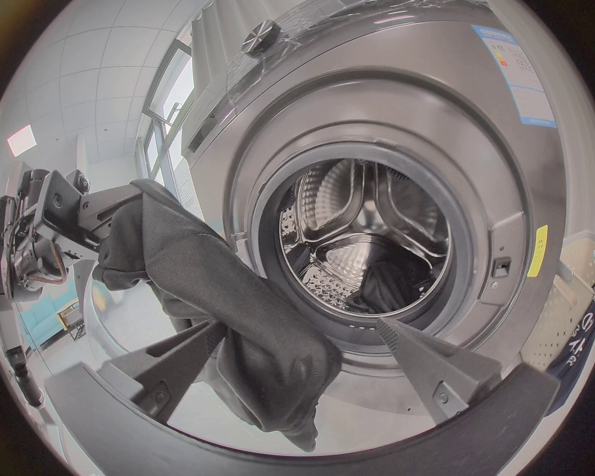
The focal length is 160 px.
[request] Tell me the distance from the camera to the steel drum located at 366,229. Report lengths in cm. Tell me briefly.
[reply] It's about 43.9 centimeters away.
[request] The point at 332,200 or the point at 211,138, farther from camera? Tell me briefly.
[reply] Farther: the point at 332,200
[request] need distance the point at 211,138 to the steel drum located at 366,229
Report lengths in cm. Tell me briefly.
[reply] Just about 42.9 centimeters.
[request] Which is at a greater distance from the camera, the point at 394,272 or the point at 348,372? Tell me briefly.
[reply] The point at 394,272 sits farther back.
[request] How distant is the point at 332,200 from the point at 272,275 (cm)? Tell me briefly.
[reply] The distance is about 30.0 centimeters.
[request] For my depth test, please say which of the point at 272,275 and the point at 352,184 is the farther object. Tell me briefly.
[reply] The point at 352,184 is the farther one.
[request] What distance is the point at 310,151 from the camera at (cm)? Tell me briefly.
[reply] 16.0 centimeters or so.
